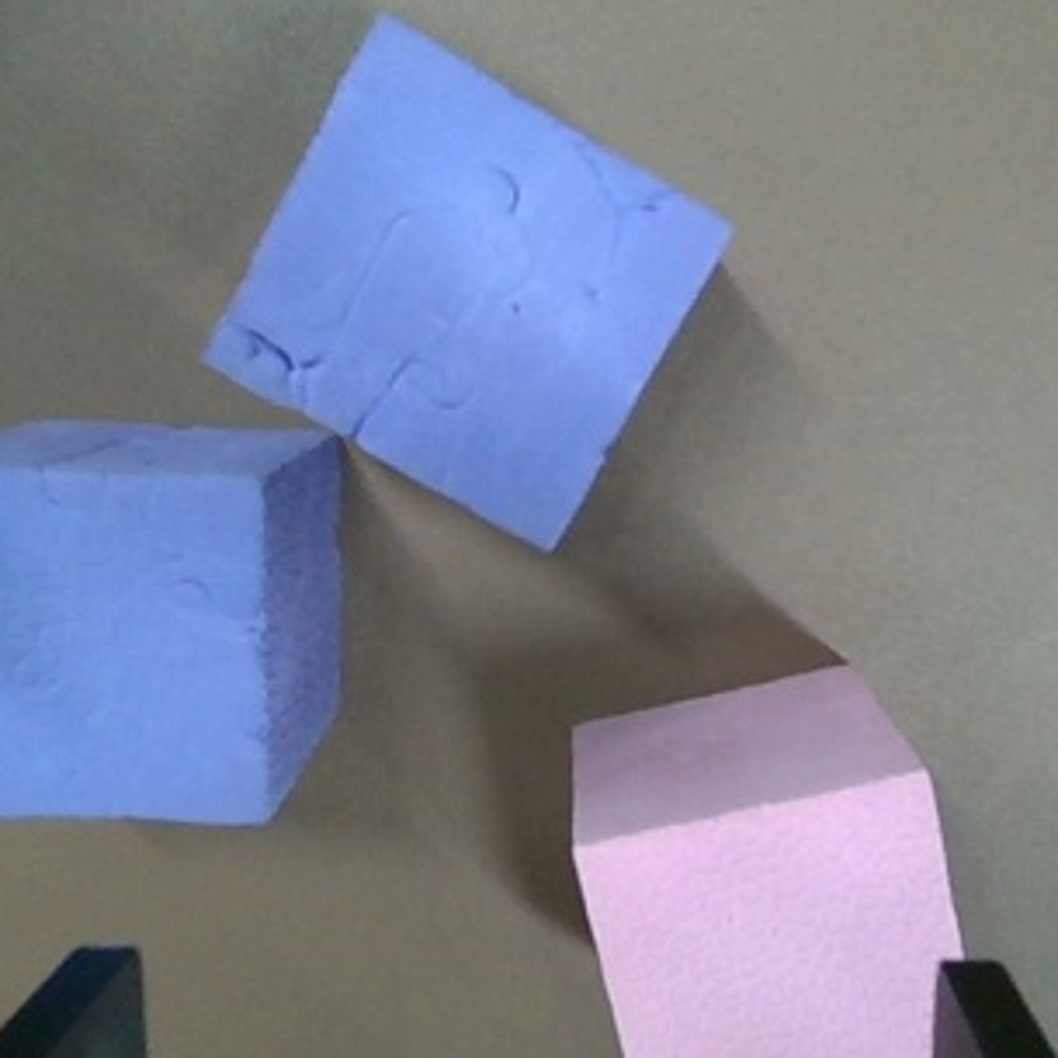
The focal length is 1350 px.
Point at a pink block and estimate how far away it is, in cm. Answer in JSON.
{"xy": [761, 907], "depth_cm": 22.0}
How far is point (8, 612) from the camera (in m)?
0.213
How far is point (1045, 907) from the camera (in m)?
0.290
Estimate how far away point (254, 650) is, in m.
0.215
